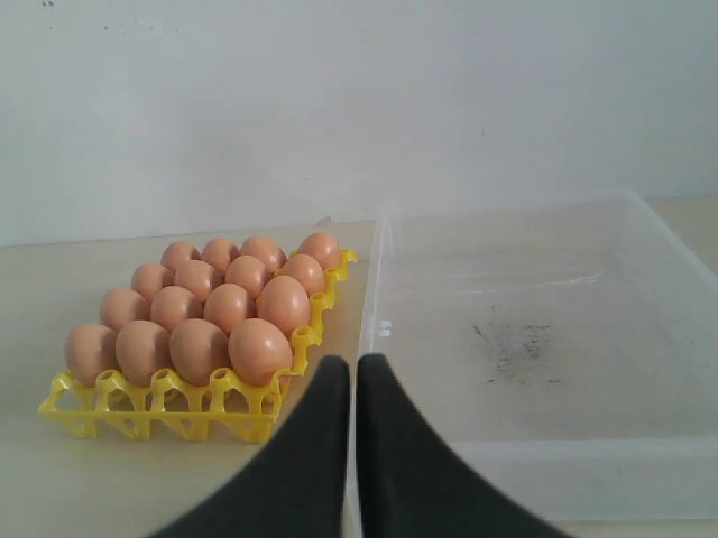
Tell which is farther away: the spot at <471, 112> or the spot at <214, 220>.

the spot at <214, 220>

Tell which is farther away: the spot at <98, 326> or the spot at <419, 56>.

the spot at <419, 56>

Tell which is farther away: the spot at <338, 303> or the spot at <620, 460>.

the spot at <338, 303>

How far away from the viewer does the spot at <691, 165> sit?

610 mm

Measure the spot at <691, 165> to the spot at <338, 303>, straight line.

415 mm

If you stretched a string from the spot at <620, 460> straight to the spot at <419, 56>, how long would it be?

452 mm

